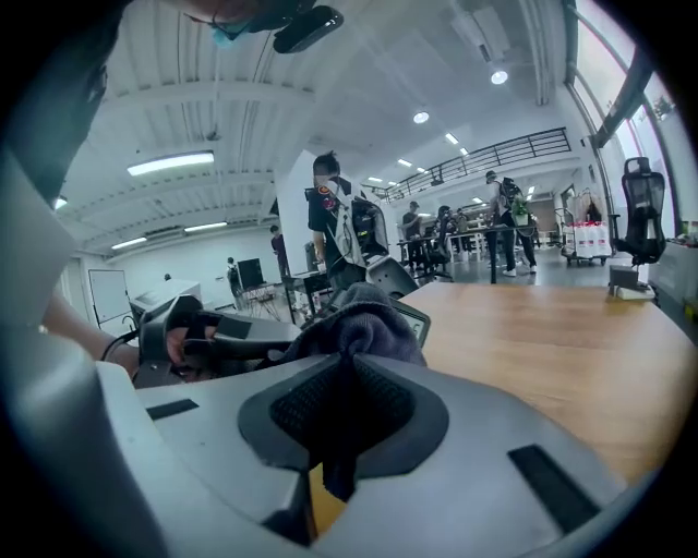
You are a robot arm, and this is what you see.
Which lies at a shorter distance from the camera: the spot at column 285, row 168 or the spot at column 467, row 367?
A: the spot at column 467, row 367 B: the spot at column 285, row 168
A

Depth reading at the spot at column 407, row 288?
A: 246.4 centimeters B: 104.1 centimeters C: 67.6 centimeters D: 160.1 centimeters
B

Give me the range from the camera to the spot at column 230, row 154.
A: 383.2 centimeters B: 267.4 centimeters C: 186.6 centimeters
C

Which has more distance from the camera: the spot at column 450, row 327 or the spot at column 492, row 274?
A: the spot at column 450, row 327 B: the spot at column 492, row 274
B

